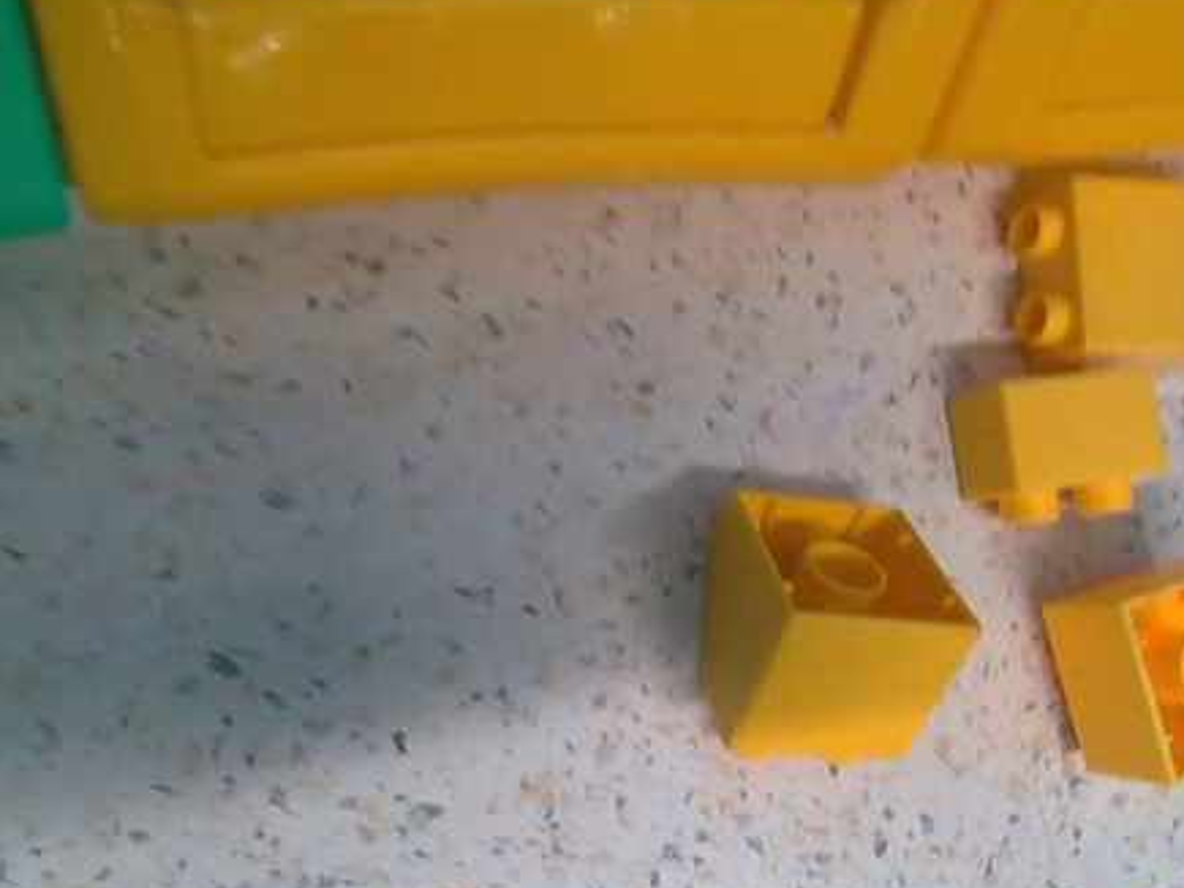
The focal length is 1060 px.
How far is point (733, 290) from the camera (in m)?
0.18
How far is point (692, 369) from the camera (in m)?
0.18
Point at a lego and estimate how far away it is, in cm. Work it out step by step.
Position in the image: (836, 636)
Endpoints: (706, 621), (972, 643)
Span in the image = √((972 − 706)² + (643 − 621)²) = 267 px
Physical span ≈ 4.0 cm
Depth = focal length × physical span / span in the image = 1060 × 4.0 / 267 = 15.9 cm
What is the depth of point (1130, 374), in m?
0.18
